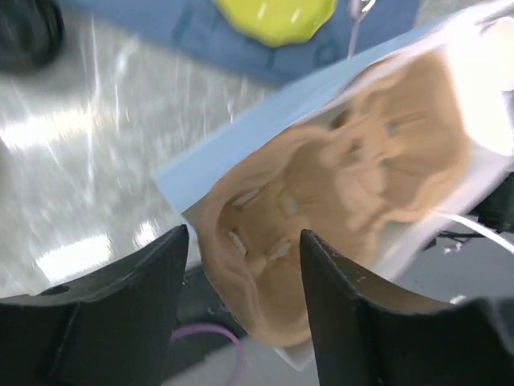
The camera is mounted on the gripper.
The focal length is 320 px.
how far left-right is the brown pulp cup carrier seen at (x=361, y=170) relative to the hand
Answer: Close to 72 mm to the right.
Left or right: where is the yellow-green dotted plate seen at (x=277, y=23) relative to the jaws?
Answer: Easy: right.
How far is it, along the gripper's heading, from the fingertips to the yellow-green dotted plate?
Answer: Something like 356 mm.
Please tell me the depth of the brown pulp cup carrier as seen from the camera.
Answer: About 198 mm from the camera.
